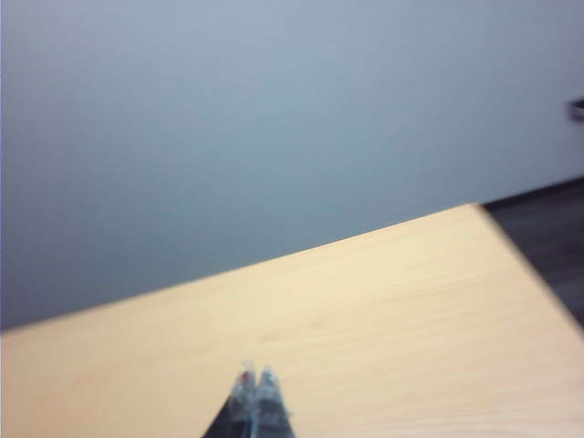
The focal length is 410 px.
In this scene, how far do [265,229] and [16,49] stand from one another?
117.1 cm

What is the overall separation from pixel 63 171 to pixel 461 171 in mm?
1703

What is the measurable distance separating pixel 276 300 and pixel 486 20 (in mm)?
1456

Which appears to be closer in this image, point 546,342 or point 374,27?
point 546,342

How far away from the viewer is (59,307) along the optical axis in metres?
2.23

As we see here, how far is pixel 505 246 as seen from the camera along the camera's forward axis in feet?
1.83

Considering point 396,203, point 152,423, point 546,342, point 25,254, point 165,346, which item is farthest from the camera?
point 25,254

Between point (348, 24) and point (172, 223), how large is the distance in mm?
1104

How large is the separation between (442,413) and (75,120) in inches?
67.28

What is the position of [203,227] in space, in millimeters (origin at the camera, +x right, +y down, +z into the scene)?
(-428, 45, 1884)

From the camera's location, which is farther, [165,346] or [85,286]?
[85,286]

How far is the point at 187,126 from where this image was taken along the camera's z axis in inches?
65.23

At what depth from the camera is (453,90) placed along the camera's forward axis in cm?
165.5

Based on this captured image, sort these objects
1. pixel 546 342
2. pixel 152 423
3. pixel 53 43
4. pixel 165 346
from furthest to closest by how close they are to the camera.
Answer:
pixel 53 43, pixel 165 346, pixel 152 423, pixel 546 342

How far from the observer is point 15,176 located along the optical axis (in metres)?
1.79

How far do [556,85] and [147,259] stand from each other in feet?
6.31

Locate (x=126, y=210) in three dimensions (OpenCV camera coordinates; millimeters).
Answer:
(-756, -33, 1842)

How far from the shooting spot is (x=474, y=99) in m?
1.68

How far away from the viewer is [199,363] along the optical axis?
56.3cm

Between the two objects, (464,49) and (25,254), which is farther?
(25,254)

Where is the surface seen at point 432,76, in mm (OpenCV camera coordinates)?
(529, -552, 1624)

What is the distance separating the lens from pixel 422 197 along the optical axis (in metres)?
1.86

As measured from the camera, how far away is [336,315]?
1.815ft
